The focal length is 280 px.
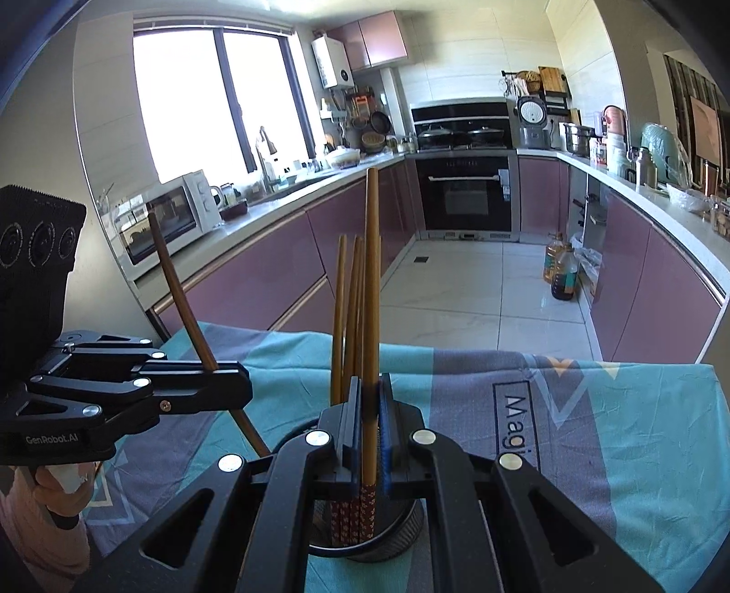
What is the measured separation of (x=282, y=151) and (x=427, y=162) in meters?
1.155

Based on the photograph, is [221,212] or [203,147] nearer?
[221,212]

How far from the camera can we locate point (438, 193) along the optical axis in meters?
2.127

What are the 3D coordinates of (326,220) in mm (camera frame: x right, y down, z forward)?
(-186, -443, 1232)

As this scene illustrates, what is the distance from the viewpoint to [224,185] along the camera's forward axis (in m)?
1.287

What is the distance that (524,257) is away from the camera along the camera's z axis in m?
1.868

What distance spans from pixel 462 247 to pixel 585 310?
119.4cm

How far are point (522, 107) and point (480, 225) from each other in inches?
46.66

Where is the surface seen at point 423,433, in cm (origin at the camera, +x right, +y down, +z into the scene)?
(1.7, 3.6, 8.1)

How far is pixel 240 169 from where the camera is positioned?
1.489 metres

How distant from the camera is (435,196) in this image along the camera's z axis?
2.158 metres

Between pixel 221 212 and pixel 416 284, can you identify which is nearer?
pixel 221 212

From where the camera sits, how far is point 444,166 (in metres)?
1.966

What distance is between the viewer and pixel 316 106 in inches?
71.60

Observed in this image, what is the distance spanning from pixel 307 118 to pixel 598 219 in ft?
7.435

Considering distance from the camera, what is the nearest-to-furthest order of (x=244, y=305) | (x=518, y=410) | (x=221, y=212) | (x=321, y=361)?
(x=518, y=410)
(x=321, y=361)
(x=244, y=305)
(x=221, y=212)

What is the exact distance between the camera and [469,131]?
75.05 inches
